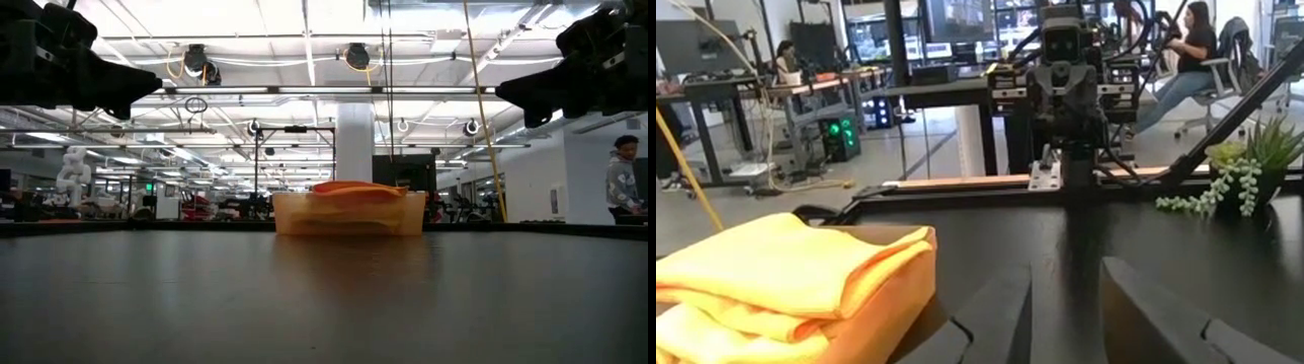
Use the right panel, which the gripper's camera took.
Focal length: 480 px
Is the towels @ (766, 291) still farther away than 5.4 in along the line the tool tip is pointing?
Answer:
yes
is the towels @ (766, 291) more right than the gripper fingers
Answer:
no
